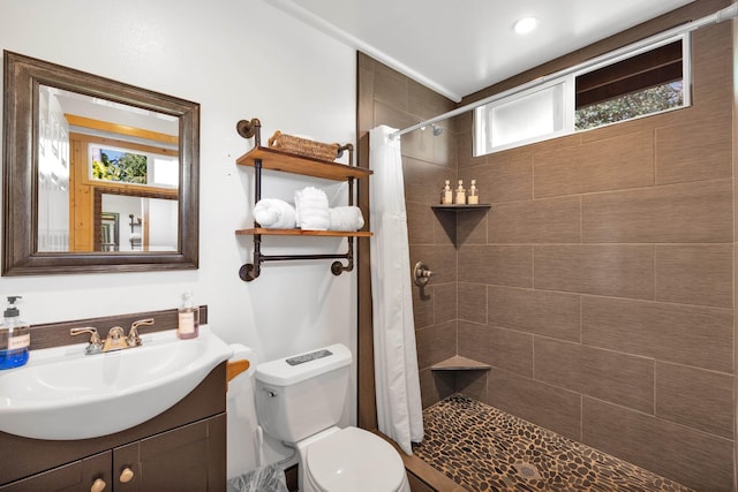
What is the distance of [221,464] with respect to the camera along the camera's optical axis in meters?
1.11

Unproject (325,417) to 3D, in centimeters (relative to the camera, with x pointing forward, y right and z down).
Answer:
(153, -20, 80)

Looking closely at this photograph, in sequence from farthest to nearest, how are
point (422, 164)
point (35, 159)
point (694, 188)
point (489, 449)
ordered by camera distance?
1. point (422, 164)
2. point (489, 449)
3. point (694, 188)
4. point (35, 159)

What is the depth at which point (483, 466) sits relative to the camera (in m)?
1.74

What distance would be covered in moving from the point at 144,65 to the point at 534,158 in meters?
2.10

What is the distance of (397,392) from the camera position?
5.97 ft

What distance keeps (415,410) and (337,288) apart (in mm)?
843

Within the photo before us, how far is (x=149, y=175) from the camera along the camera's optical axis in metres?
1.28

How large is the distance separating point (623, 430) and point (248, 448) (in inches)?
76.2

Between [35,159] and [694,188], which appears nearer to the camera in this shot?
[35,159]

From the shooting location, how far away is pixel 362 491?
46.6 inches

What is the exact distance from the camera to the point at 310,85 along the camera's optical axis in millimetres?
1721

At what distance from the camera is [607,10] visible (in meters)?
1.64

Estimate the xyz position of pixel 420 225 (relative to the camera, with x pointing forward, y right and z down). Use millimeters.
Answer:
(2268, 352, -142)

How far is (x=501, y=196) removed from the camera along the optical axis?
7.51ft

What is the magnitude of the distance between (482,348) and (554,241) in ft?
2.98

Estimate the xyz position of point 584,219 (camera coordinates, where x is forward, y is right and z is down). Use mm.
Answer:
(1912, 1243, -153)

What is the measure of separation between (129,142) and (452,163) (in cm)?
203

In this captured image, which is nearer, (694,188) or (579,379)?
(694,188)

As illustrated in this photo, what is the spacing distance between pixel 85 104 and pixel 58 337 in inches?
31.7

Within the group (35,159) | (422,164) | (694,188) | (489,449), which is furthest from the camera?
(422,164)

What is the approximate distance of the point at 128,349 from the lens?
1121mm
